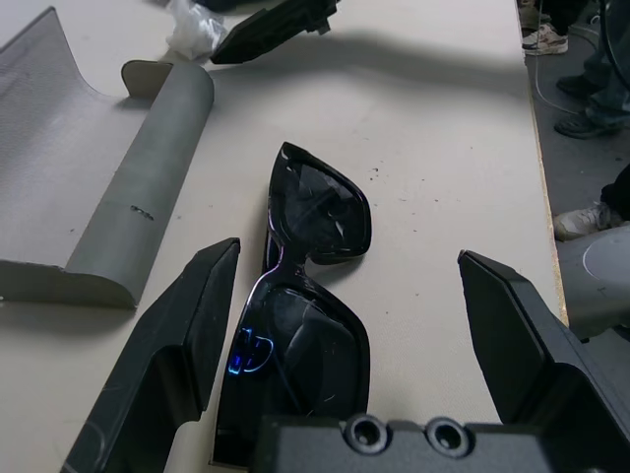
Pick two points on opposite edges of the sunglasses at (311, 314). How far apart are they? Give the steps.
Actual span: about 4.6 cm
Opposite edges: (246, 301), (362, 325)
Span in pixels = sqrt((362 - 246)^2 + (325 - 301)^2) = 118 px
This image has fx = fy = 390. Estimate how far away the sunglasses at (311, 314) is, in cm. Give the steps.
Depth = focal length * actual span / span in pixels = 390 * 4.6 / 118 = 15.2 cm
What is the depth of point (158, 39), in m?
0.301
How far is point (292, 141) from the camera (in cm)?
23.2
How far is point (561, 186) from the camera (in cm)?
133.1
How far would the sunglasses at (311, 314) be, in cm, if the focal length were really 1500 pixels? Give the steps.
Depth = focal length * actual span / span in pixels = 1500 * 4.6 / 118 = 58.5 cm
